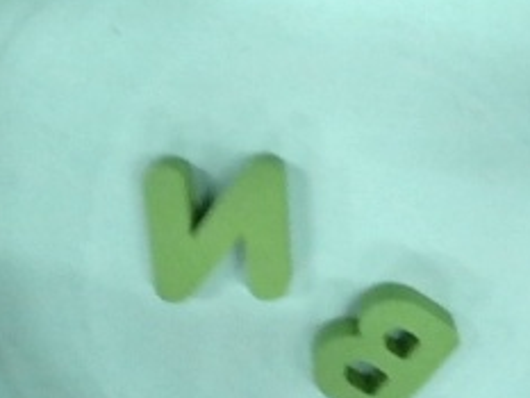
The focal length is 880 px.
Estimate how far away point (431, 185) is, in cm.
18.8
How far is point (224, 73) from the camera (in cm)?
18.0
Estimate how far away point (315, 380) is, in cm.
19.7
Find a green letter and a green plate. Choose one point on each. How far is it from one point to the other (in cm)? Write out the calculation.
Green letter: at (196, 230), depth ≈ 18.4 cm
Green plate: at (524, 119), depth ≈ 18.3 cm
Difference across the image ≈ 7.2 cm
Depth difference = 18.4 - 18.3 = 0.1 cm
Total distance = √(difference across the image² + depth difference²) = √(7.2² + 0.1²) = 7.2 cm
